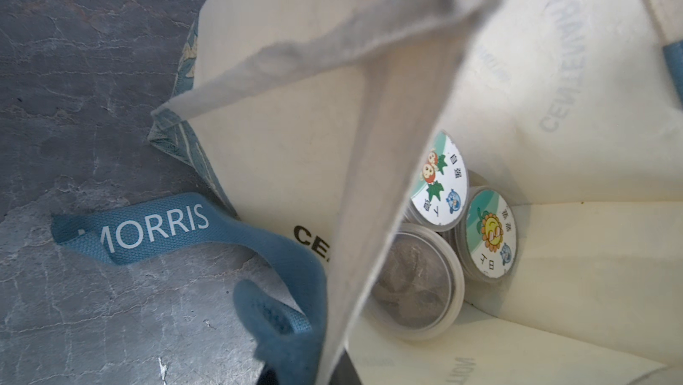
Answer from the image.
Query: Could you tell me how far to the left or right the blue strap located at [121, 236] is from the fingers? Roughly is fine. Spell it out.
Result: thirteen centimetres to the left
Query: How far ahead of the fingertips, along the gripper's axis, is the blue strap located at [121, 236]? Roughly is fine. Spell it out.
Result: ten centimetres
